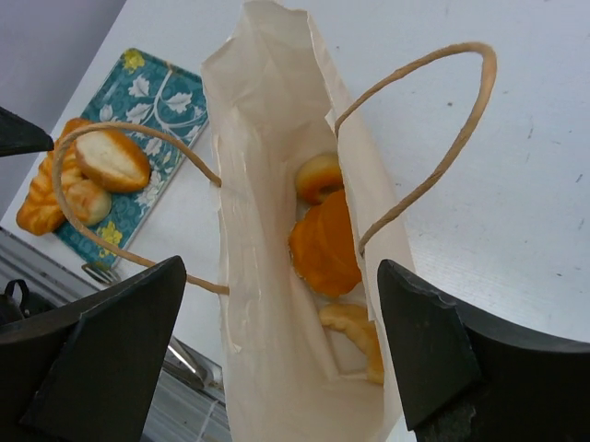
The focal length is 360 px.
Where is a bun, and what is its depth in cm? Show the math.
Pixel: (112, 160)
Endpoints: (77, 161), (147, 161)
Size in pixels = 147 − 77 = 70 px
Real size ≈ 10.9 cm
Distance = focal length × real size / size in pixels = 360 × 10.9 / 70 = 56.1 cm
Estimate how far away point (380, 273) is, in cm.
15.2
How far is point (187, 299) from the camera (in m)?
0.56
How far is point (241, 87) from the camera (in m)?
0.30
